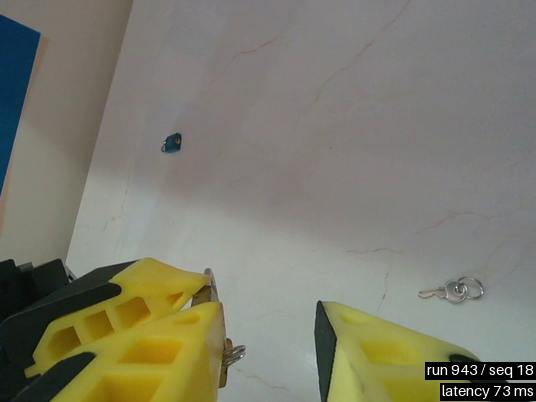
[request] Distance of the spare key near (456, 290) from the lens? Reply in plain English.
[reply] Looks like 21.2 centimeters.
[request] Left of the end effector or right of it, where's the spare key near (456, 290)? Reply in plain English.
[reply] The answer is right.
